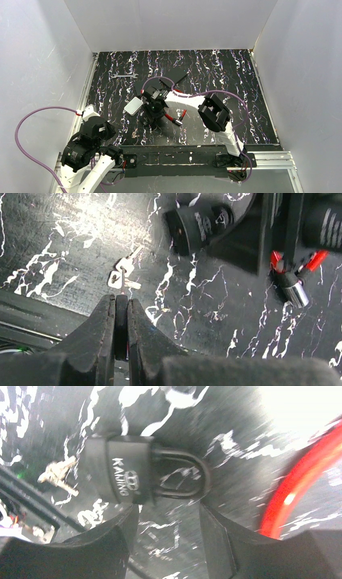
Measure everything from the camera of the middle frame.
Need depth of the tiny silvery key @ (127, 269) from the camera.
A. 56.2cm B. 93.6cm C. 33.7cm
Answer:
C. 33.7cm
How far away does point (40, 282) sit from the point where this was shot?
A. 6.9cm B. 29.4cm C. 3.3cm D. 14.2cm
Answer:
B. 29.4cm
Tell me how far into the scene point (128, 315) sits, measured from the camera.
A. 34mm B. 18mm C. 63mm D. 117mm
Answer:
D. 117mm
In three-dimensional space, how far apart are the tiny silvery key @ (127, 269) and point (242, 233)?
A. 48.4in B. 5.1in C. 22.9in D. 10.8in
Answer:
B. 5.1in
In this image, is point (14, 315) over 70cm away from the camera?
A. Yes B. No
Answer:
B. No
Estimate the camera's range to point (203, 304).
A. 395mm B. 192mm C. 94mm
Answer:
A. 395mm
